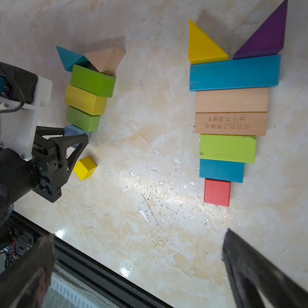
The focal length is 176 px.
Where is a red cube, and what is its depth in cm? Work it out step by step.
Location: (217, 191)
Endpoints: (215, 204), (218, 180)
Apparent size = sqrt((218 - 215)**2 + (204 - 180)**2) = 24 px
True size ~ 3.0 cm
Distance from the camera = focal length * true size / apparent size = 176 * 3.0 / 24 = 22.0 cm
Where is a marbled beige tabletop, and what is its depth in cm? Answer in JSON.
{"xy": [138, 162], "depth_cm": 28.3}
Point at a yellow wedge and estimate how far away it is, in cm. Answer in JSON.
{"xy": [203, 45], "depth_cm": 19.5}
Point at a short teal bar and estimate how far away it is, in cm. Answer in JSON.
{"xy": [221, 170], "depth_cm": 22.1}
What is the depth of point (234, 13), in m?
0.203
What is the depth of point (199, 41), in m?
0.195
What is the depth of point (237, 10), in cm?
20.1
